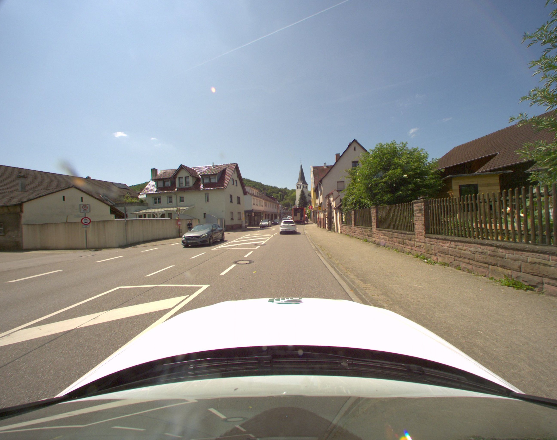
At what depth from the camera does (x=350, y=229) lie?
48.1 feet

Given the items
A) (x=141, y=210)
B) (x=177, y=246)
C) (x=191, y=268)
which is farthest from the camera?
(x=141, y=210)

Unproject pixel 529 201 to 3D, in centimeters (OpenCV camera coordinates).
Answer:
(434, -29, 367)

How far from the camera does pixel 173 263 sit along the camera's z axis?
781 cm

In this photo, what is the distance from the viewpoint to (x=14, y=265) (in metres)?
10.0

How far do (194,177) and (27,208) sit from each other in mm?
19601

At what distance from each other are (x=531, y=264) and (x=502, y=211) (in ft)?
3.65

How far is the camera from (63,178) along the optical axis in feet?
107

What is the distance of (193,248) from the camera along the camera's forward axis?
1232 centimetres

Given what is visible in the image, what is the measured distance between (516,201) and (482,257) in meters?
1.25

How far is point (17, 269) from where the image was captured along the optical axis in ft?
28.3

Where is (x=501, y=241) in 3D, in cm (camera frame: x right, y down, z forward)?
(445, 45, 423)

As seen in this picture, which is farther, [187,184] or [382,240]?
[187,184]

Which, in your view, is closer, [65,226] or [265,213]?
[65,226]

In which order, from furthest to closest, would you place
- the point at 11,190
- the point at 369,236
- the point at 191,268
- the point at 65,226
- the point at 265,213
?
the point at 265,213 > the point at 11,190 > the point at 65,226 > the point at 369,236 > the point at 191,268

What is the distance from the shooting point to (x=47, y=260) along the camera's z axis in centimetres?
1114

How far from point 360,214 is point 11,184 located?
3962 centimetres

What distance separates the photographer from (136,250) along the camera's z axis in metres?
13.0

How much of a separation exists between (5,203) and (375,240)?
1145 inches

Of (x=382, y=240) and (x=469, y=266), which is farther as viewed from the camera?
(x=382, y=240)

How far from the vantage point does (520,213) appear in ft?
12.5

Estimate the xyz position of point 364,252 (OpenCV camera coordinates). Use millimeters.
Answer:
(3157, 1308, 8057)

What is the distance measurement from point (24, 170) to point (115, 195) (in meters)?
10.4
